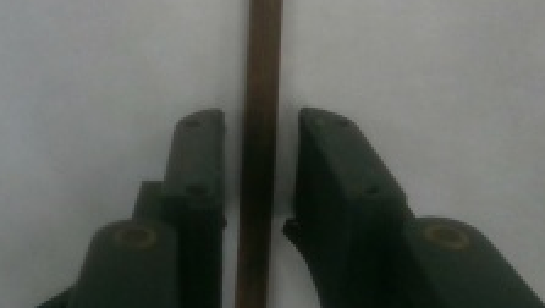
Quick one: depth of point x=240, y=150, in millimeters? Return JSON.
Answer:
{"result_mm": 113}
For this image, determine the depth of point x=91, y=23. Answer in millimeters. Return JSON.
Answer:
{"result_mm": 105}
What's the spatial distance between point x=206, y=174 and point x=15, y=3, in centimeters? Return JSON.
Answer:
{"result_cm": 6.2}
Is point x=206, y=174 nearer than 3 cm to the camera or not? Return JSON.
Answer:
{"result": false}
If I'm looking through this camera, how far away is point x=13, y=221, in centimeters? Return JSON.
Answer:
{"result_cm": 11.3}
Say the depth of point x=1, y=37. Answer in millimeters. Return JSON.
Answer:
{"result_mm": 104}
